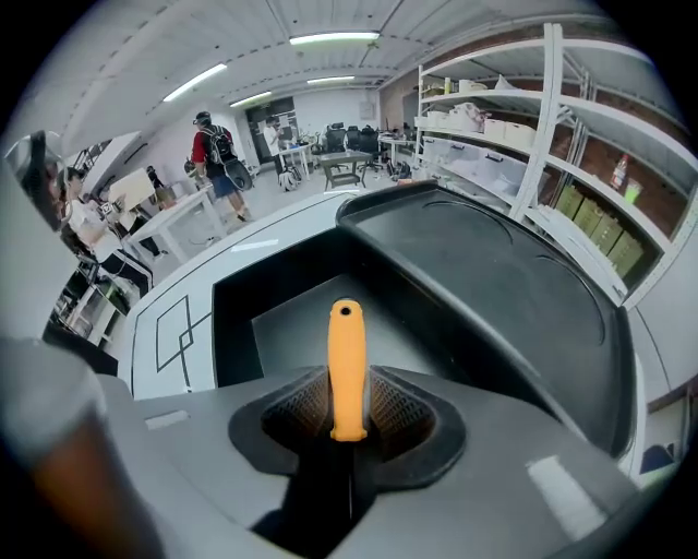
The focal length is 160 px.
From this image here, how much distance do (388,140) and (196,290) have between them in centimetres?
468.3

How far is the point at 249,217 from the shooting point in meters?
2.225

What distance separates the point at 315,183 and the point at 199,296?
360.2 centimetres

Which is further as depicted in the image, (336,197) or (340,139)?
(340,139)

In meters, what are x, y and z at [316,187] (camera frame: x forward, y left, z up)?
(2.943, 0.596, 1.883)

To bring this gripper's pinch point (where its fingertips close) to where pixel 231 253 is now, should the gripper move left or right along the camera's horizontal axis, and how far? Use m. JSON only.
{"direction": "left", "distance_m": 0.189}

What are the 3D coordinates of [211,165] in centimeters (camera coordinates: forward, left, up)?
(140.7, 166.2, 143.8)

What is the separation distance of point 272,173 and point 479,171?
18.011ft

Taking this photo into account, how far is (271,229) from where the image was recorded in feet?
0.923

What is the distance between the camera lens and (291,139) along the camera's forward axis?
3285mm

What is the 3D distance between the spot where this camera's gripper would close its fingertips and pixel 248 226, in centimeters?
32.5

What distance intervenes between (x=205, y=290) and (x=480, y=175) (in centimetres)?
199.4

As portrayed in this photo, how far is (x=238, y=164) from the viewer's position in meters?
1.648

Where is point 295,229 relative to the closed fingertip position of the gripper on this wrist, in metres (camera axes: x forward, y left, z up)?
(0.166, 0.084, 0.146)

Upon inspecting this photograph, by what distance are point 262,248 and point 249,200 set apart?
3.641 m

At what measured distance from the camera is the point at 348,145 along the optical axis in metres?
3.864

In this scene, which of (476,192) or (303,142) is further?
(303,142)

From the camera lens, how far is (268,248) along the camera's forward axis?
242 mm

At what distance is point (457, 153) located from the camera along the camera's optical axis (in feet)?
4.146

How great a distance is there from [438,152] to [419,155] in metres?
0.791

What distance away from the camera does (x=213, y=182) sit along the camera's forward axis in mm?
1543

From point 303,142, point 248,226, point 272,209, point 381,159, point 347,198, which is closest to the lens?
point 248,226

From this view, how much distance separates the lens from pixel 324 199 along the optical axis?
13.83 inches

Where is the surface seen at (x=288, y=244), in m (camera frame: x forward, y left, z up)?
(0.245, 0.092, 0.061)

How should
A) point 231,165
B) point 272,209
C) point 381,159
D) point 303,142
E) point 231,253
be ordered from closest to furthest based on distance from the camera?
1. point 231,253
2. point 231,165
3. point 272,209
4. point 303,142
5. point 381,159

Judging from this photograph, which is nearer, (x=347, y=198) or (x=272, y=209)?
(x=347, y=198)
